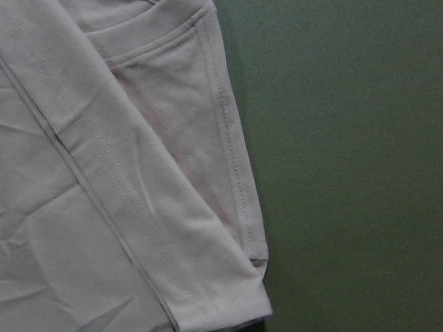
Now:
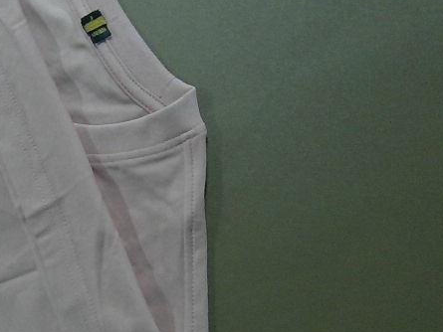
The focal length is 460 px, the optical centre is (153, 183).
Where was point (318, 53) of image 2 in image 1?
out of view
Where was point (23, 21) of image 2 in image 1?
out of view
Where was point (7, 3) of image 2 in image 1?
out of view
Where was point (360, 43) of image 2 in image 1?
out of view
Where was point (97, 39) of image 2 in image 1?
out of view
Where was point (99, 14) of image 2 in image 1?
out of view
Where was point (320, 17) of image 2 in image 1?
out of view
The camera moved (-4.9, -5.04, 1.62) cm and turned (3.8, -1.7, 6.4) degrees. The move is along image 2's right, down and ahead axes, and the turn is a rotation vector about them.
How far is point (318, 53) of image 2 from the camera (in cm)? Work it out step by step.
Match in image 1: out of view, so can't triangulate
Depth ≈ 23.2 cm
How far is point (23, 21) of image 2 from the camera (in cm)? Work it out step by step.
Match in image 1: out of view, so can't triangulate
Depth ≈ 25.9 cm
